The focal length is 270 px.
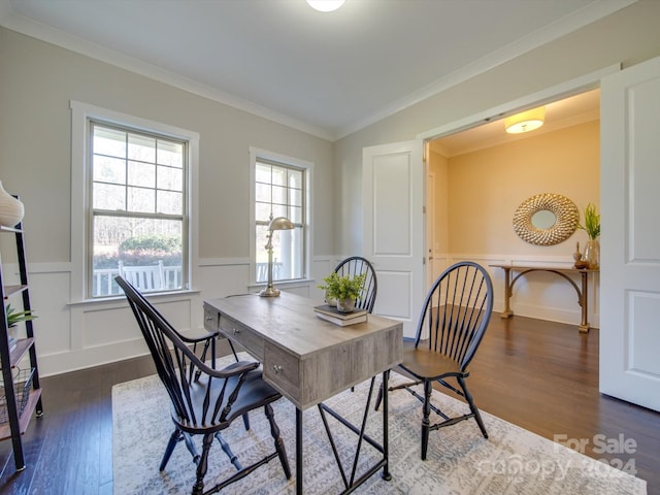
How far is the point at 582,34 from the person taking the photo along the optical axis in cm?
213

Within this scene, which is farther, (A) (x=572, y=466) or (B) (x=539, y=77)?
(B) (x=539, y=77)

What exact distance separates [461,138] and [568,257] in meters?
2.41

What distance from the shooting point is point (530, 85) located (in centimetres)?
240

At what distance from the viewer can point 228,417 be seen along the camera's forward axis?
1.12 metres

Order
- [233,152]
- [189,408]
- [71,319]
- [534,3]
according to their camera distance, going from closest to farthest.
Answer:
[189,408] < [534,3] < [71,319] < [233,152]

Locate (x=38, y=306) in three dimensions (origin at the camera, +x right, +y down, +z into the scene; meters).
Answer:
(-2.43, 0.50, 2.29)

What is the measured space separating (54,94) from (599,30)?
14.4 feet

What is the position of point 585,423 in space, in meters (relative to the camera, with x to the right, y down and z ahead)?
(1.60, 1.10, 1.72)

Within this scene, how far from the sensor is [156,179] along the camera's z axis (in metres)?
2.93

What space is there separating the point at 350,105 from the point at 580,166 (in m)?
3.36

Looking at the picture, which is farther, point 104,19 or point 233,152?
point 233,152

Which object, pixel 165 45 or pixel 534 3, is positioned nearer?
pixel 534 3

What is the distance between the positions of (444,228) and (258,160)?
368cm

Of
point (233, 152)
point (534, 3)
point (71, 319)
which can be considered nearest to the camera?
point (534, 3)

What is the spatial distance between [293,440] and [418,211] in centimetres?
252

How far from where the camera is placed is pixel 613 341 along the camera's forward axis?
77.9 inches

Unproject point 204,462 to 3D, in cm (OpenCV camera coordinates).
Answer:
(-50, 86, 109)

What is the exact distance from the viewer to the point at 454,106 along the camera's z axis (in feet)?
9.64

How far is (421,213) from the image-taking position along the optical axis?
3.15 metres

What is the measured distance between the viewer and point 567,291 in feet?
13.0

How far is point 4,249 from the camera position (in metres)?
2.17

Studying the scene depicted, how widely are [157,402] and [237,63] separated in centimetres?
304
